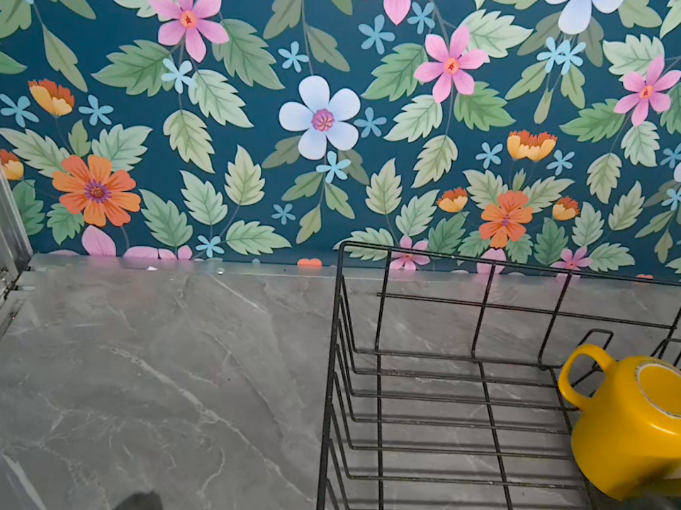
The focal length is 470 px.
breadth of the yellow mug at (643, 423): 0.112 metres
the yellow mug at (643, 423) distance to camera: 0.367 metres
